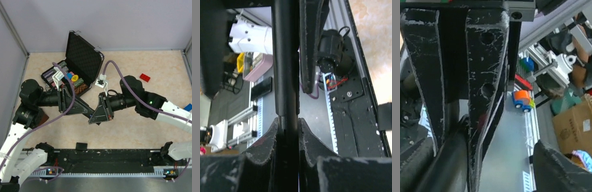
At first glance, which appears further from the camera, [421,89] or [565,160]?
[421,89]

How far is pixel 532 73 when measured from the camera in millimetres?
1195

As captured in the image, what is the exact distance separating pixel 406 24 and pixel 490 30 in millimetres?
44

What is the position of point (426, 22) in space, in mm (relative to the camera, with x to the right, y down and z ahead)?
(-36, -38, 143)

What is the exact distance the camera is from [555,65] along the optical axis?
4.546ft

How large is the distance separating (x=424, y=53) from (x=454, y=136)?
52 mm

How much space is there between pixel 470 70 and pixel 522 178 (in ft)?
2.43

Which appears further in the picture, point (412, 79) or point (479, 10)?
point (412, 79)

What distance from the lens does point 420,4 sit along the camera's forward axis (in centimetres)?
14.9

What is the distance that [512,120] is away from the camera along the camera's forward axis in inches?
38.09

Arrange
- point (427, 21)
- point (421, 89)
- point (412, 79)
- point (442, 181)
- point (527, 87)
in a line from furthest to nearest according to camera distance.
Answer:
1. point (527, 87)
2. point (412, 79)
3. point (421, 89)
4. point (427, 21)
5. point (442, 181)

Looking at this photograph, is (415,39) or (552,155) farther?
(415,39)

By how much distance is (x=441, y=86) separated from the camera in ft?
0.54

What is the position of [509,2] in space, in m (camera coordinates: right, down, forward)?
(0.007, -0.051, 0.157)

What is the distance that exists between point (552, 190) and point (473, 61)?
7.9 centimetres

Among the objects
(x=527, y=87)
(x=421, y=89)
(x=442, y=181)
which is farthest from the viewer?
(x=527, y=87)

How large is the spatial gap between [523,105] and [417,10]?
0.89 meters

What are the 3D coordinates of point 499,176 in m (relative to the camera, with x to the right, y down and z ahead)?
(0.008, 0.220, 0.758)

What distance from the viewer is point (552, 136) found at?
313.0 cm

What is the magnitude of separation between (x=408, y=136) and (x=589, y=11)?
723 mm

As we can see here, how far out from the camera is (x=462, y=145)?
0.17m

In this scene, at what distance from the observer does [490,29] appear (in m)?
0.14

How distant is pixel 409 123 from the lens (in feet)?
1.93
